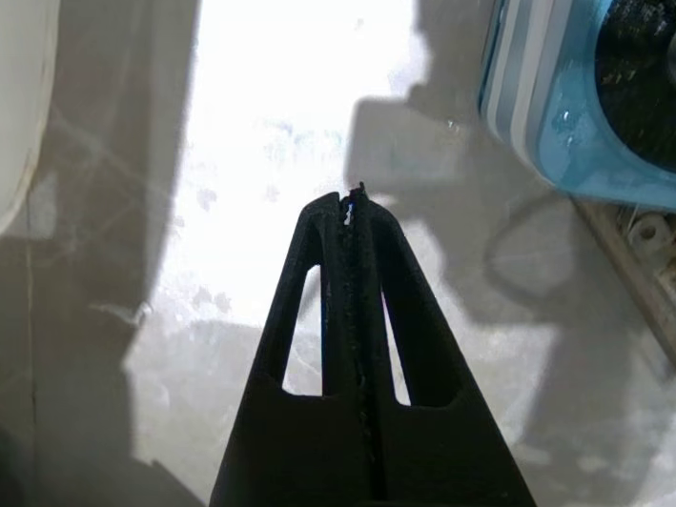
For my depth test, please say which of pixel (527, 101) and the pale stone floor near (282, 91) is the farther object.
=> The pale stone floor near (282, 91), by depth.
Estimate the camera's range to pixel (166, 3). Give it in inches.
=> That's 13.7 in.
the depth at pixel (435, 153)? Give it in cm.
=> That's 37.7 cm.
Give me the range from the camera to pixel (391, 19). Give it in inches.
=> Approximately 13.6 in.
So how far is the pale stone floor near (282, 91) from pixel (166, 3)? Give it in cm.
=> Estimated: 8.5 cm.
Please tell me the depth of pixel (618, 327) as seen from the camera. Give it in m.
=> I'd estimate 0.418 m.
